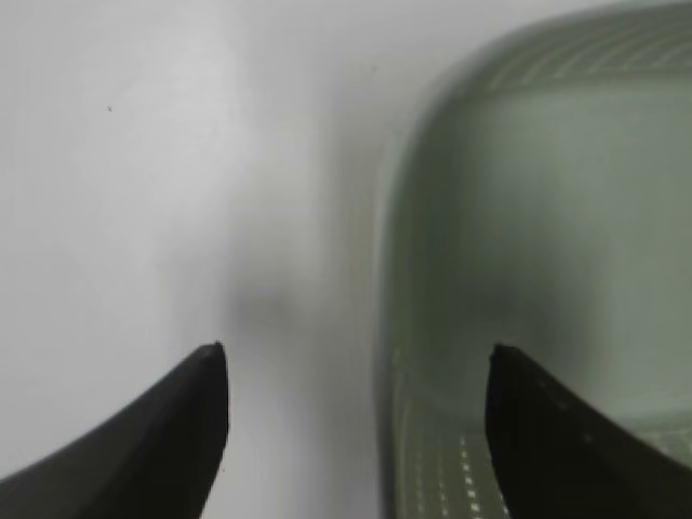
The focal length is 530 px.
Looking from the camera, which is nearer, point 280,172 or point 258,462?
point 280,172

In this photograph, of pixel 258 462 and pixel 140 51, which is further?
pixel 258 462

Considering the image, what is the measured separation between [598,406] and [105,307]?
0.178m

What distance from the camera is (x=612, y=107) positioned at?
0.552ft

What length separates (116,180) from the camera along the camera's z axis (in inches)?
7.03

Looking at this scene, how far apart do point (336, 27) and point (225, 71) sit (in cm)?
3.8

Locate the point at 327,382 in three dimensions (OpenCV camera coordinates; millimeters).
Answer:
(-8, 50, 194)

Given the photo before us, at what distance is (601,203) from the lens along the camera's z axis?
17.5 centimetres

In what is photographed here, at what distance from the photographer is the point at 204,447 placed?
0.102 metres

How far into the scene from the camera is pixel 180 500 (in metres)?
0.091

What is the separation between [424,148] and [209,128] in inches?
2.79

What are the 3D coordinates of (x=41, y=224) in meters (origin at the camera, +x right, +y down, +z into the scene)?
(-0.104, -0.007, 0.182)

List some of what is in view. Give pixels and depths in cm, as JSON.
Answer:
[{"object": "blurred basket", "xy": [540, 270], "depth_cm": 18.0}]

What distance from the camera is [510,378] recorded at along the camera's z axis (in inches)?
4.02

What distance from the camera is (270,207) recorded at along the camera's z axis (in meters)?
0.180

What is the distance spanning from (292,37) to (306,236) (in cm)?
6.4

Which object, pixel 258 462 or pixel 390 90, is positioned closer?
pixel 390 90

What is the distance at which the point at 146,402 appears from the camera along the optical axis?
3.57 inches
